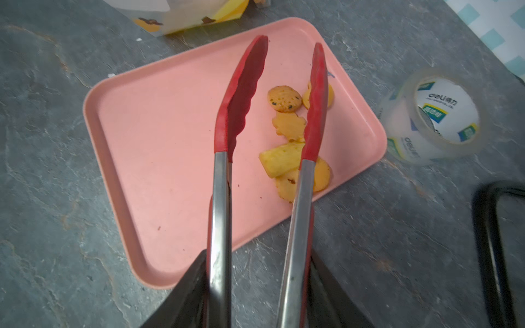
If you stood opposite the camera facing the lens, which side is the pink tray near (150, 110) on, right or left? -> Right
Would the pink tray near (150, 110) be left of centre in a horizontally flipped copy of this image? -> No
